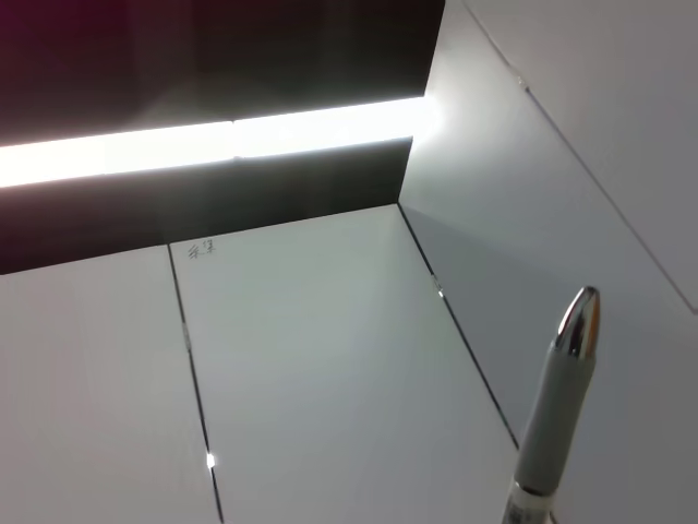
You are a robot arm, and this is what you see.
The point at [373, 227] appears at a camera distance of 1.2 m.
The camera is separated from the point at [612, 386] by 0.7 m.
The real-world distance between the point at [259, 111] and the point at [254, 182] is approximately 0.4 m.
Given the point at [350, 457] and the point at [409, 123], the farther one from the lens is the point at [409, 123].
